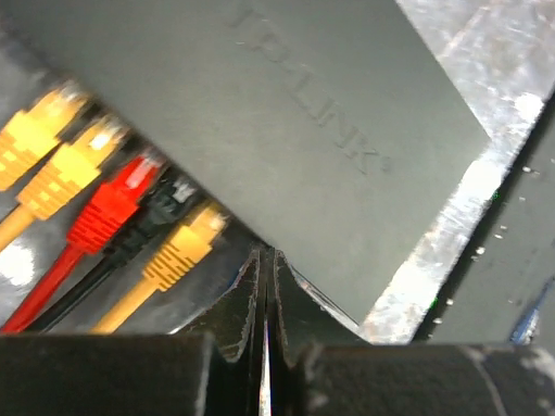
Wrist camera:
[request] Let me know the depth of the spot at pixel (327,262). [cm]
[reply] Close to 15.8 centimeters.
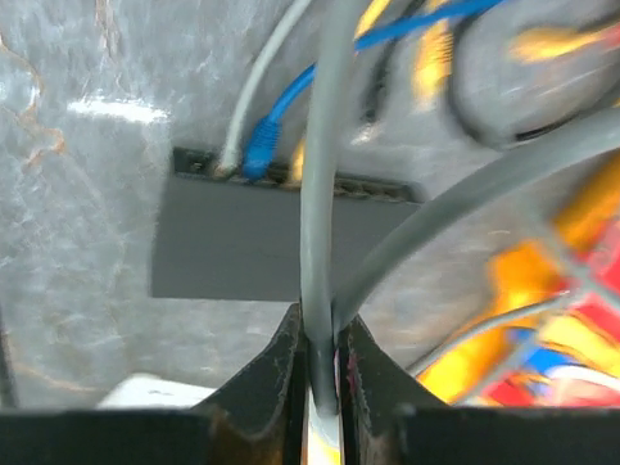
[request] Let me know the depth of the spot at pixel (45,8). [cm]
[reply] Close to 21.5 centimeters.
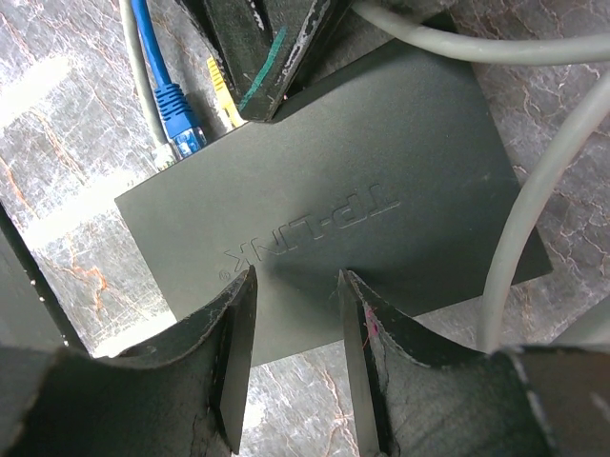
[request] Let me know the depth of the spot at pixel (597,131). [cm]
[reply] Close to 14.1 centimeters.
